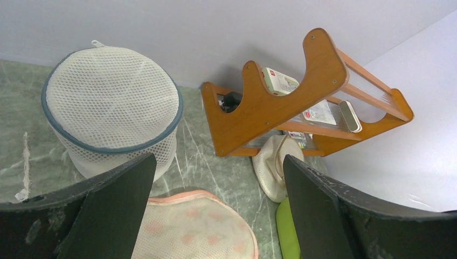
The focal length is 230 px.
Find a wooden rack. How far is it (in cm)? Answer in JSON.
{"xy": [265, 110], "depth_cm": 42.3}
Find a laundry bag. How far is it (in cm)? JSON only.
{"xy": [111, 99], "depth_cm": 29.8}
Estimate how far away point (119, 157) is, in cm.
28.0
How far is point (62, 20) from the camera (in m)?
0.326
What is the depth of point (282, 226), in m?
0.509
